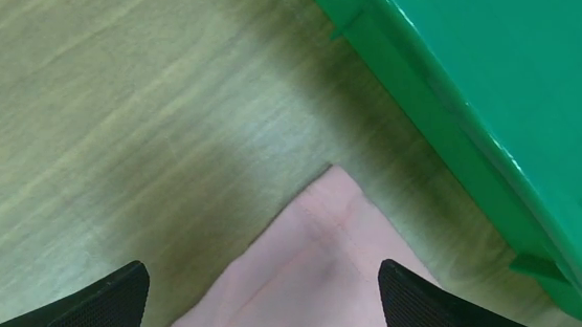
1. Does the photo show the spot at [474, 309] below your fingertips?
yes
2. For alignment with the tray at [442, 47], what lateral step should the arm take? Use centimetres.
right 5.0 cm
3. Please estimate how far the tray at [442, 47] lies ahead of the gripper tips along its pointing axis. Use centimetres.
2.4 cm
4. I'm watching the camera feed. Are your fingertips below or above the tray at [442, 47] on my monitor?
below
